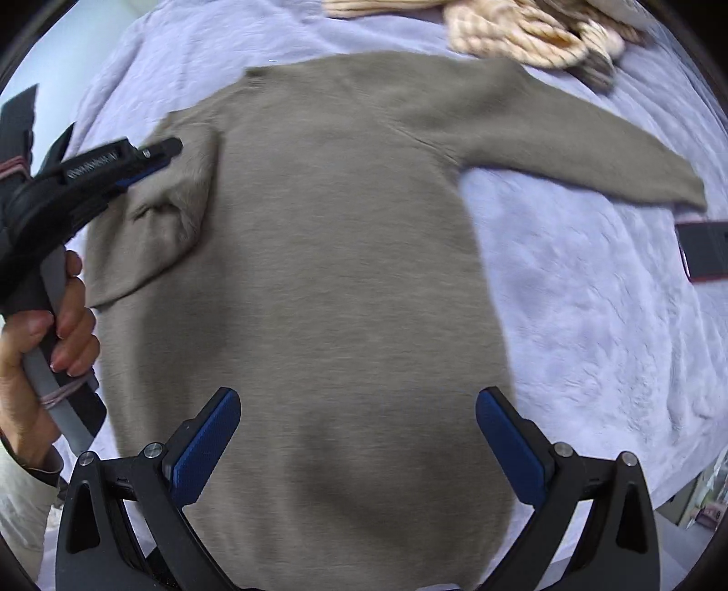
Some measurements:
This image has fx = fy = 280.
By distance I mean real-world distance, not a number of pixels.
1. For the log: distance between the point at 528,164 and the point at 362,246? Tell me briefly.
Straight line: 6.2 inches.
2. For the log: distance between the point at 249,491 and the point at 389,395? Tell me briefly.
Straight line: 5.4 inches.
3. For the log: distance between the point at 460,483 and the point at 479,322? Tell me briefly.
Straight line: 4.3 inches.
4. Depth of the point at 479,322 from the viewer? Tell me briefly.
Looks like 6.6 inches.
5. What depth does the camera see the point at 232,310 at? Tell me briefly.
The point at 232,310 sits about 7.6 inches away.
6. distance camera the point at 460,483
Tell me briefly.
5.9 inches, roughly.
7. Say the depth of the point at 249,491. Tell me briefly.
Estimated at 6.8 inches.
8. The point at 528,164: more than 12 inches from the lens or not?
no
